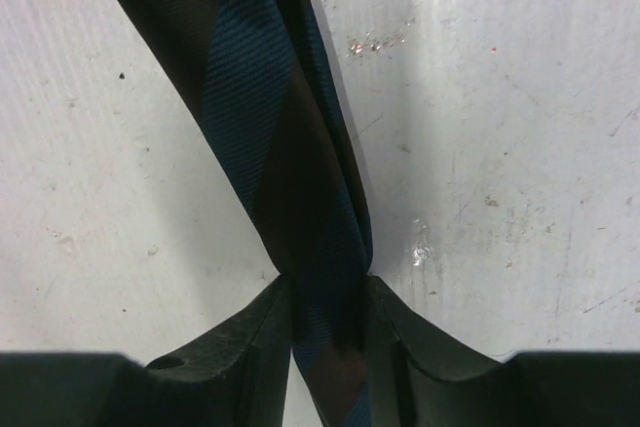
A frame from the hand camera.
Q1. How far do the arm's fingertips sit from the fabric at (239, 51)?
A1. about 80 mm

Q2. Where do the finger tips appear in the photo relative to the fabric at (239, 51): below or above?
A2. below

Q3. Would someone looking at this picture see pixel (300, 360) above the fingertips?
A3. no

